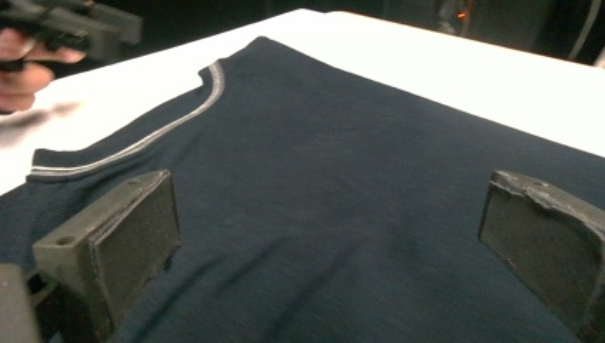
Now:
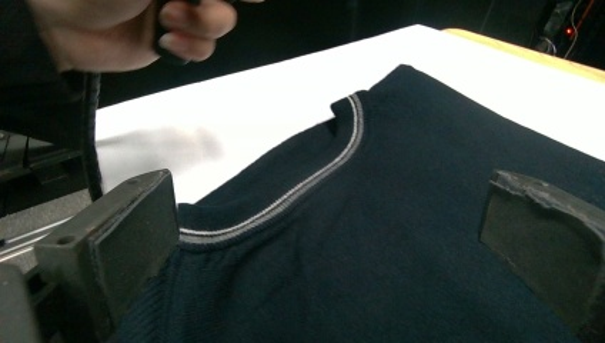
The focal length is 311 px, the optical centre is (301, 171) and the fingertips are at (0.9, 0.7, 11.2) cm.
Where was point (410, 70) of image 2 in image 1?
[268, 42]
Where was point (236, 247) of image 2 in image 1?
[89, 177]
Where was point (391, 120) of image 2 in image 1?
[251, 82]
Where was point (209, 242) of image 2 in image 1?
[64, 174]
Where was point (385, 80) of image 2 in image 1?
[244, 50]
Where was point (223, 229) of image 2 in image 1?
[79, 166]
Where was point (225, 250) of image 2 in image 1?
[79, 180]
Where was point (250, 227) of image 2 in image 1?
[105, 163]
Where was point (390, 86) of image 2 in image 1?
[248, 54]
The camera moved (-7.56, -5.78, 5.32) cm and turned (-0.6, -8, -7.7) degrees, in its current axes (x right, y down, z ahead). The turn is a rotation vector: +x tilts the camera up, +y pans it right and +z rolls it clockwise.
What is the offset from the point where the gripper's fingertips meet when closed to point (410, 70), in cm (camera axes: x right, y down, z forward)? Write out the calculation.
Same point in image 1: (268, 42)
Lens distortion: small
With the camera's turn undone = (268, 42) rotated by (0.6, 8, 7.7) degrees = (329, 38)
Shift in x = 329 − 410 = -81 px
Pixels from centre = 329 − 301 = 28 px
Depth = (focal length × move right − pixels from centre × move ahead) / shift = (311 × (-7.56) − 28 × 5.32) / (-81) = (-2351.16 − 148.96) / (-81) = -2500.12 / (-81) = 30.9 cm
Right of the camera = (x − centre x) × depth / focal length = (410 − 301) × 30.9 / 311 = 10.8 cm
Down from the camera = (y − centre y) × depth / focal length = (70 − 171) × 30.9 / 311 = -10.0 cm
Offset = (right, down, depth) − fingertips = (10.8, -10.0, 30.9) − (0.9, 0.7, 11.2) = (9.9, -10.7, 19.7) cm
Between the fingers? no
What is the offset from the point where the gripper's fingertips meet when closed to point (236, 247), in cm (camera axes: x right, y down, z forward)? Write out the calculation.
Same point in image 1: (89, 177)
Lens distortion: small
With the camera's turn undone = (89, 177) rotated by (0.6, 8, 7.7) degrees = (148, 150)
Shift in y = 150 − 247 = -97 px
Pixels from centre = 150 − 171 = -21 px
Depth = (focal length × move down − pixels from centre × move ahead) / shift = (311 × (-5.78) − (-21) × 5.32) / (-97) = (-1797.58 − (-111.72)) / (-97) = -1685.86 / (-97) = 17.4 cm
Right of the camera = (x − centre x) × depth / focal length = (236 − 301) × 17.4 / 311 = -3.6 cm
Down from the camera = (y − centre y) × depth / focal length = (247 − 171) × 17.4 / 311 = 4.3 cm
Offset = (right, down, depth) − fingertips = (-3.6, 4.3, 17.4) − (0.9, 0.7, 11.2) = (-4.5, 3.6, 6.2) cm
Between the fingers? no
